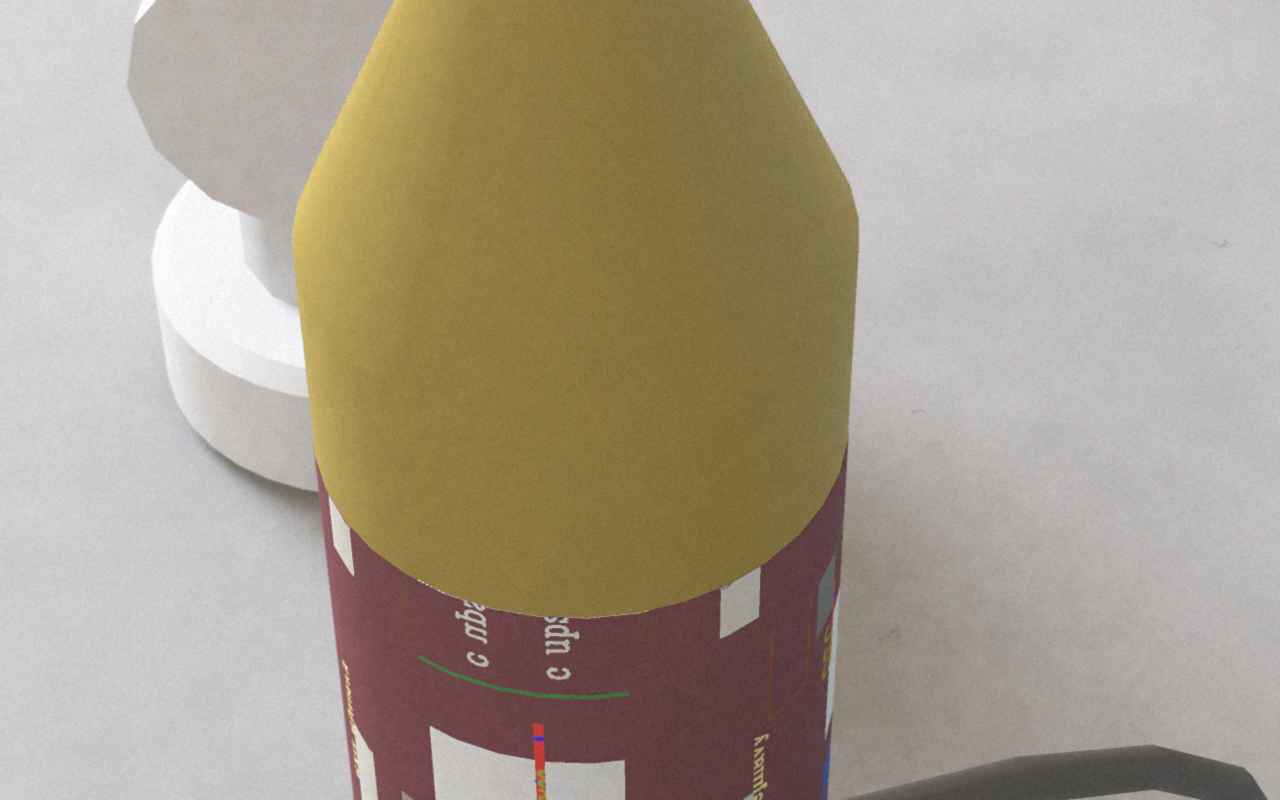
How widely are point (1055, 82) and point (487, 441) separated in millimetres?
361

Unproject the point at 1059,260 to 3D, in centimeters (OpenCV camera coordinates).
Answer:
(9.1, -3.0, 69.6)

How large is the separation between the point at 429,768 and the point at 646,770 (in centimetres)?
3.3

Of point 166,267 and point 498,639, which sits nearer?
point 498,639

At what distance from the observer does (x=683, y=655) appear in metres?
0.437

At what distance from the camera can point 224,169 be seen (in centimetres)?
59.4

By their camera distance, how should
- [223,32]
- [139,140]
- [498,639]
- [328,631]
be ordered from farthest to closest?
[139,140] → [328,631] → [223,32] → [498,639]

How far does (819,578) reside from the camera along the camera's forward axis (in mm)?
452

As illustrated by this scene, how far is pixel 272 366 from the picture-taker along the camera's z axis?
0.626 meters

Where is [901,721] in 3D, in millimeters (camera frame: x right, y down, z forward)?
(50, 61, 606)

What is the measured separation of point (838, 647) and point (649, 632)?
192mm

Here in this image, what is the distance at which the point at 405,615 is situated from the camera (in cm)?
44.0

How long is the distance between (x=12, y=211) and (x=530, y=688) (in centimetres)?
30.8

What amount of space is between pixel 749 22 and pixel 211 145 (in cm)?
21.0

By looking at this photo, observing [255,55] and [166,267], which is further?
[166,267]

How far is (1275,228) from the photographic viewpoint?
70.3 centimetres

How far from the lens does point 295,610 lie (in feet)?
2.055

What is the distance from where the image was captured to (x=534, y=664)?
43.5cm

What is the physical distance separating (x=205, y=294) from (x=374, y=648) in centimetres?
20.0

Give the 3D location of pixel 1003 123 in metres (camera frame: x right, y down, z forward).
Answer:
(0.083, -0.063, 0.728)

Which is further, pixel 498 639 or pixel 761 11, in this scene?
pixel 761 11

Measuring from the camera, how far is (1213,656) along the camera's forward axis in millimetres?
617

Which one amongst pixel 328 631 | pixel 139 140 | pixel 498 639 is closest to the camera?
pixel 498 639
